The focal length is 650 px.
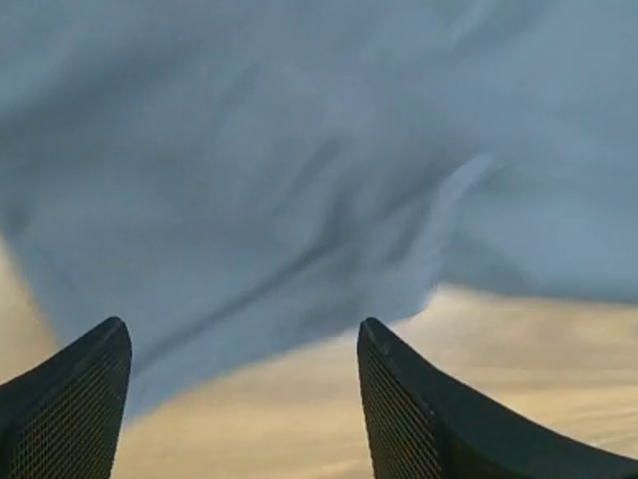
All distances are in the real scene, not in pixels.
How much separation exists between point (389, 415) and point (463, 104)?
15.1 centimetres

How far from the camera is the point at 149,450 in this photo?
23.7 centimetres

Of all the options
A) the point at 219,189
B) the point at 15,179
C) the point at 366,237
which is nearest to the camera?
the point at 15,179

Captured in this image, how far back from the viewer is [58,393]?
96mm

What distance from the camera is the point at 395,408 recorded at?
0.346ft

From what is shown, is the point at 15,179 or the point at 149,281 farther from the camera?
the point at 149,281

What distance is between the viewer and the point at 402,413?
0.327ft

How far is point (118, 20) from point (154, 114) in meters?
0.029

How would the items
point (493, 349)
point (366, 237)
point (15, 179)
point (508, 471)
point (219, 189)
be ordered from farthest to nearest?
point (493, 349) → point (366, 237) → point (219, 189) → point (15, 179) → point (508, 471)

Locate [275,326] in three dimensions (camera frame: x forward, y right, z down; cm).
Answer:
(23.8, -1.6, 3.2)

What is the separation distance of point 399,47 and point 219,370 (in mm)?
130

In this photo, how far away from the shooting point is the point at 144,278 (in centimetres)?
21.5

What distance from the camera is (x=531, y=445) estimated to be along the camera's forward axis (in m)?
0.078

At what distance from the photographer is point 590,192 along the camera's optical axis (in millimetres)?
266

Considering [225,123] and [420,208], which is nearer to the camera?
[225,123]

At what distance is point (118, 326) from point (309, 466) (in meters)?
0.152

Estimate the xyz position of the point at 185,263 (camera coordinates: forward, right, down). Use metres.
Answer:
(0.218, -0.046, 0.008)

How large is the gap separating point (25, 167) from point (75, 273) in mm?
38

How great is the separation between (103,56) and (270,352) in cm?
11.9

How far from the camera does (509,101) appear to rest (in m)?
0.240

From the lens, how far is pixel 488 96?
0.236m

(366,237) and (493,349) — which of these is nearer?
(366,237)

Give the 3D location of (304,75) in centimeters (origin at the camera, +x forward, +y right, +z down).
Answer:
(21.1, -0.5, -5.3)
